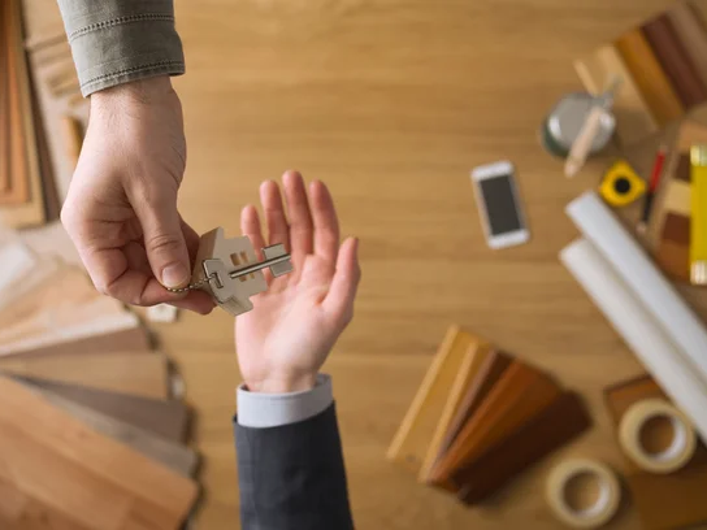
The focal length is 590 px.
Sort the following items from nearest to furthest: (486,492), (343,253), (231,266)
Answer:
(231,266) < (343,253) < (486,492)

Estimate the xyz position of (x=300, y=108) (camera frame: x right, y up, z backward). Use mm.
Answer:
(-82, 243, -911)

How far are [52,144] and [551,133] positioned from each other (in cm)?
77

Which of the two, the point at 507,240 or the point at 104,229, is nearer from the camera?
the point at 104,229

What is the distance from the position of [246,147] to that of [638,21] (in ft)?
2.14

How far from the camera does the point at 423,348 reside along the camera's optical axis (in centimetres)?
89

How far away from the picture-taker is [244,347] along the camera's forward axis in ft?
2.29

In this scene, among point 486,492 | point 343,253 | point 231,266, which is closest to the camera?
point 231,266

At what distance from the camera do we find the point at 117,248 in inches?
22.5

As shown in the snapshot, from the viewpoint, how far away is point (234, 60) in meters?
0.92

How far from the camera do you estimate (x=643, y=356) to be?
87cm

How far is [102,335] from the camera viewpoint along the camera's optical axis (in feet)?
2.88

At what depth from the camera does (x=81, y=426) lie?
34.1 inches

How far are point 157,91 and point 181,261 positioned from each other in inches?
6.5

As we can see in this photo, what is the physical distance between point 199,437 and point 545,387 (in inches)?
20.5

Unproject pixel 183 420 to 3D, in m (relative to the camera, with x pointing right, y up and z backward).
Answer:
(-0.25, -0.23, -0.87)

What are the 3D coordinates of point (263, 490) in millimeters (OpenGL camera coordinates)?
(-96, -241, -627)

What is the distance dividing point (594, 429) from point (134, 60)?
788 mm

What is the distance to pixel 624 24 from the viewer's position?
0.93m

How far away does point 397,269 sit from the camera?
35.1 inches

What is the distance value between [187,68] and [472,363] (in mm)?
628

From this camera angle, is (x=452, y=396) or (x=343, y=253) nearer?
(x=343, y=253)
